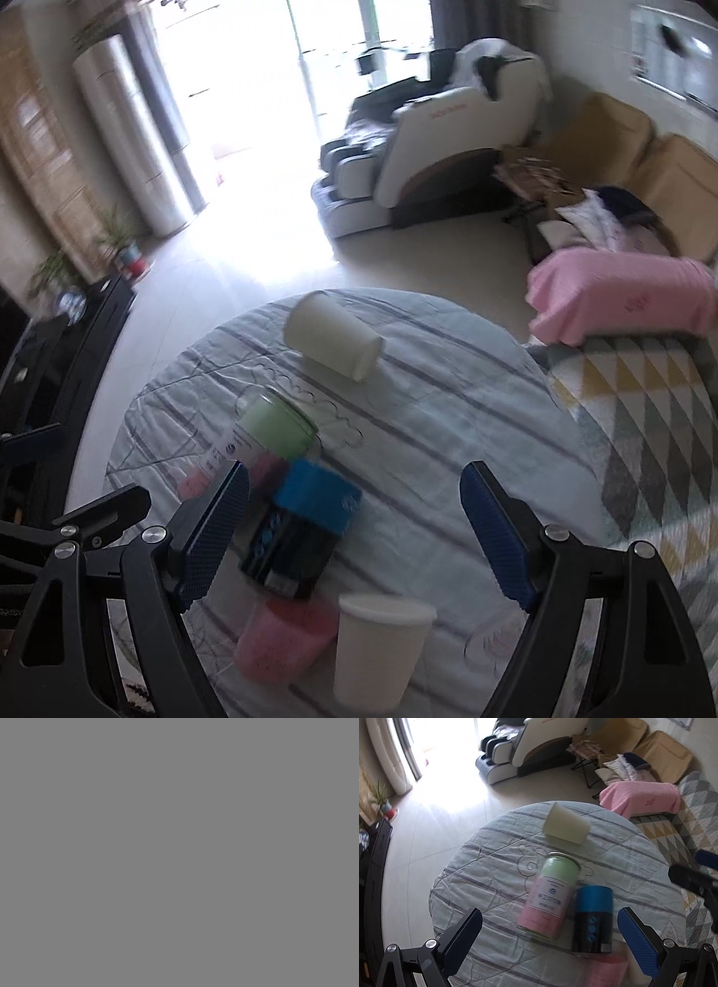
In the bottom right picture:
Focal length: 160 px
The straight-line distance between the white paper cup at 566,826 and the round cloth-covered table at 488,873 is 176mm.
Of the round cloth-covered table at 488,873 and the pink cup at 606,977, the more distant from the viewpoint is the round cloth-covered table.
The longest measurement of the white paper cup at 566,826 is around 88mm.
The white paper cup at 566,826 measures 60mm across.
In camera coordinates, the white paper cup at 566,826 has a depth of 313mm.
